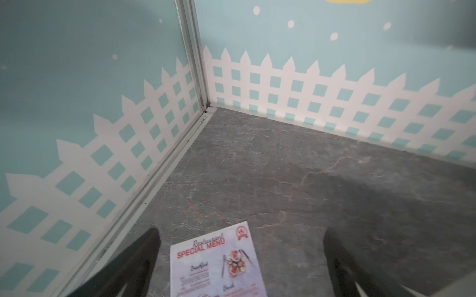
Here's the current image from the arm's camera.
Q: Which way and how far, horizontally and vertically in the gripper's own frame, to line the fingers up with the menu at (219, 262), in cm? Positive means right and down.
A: (-3.4, 19.9)
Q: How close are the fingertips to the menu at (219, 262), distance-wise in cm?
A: 22.5
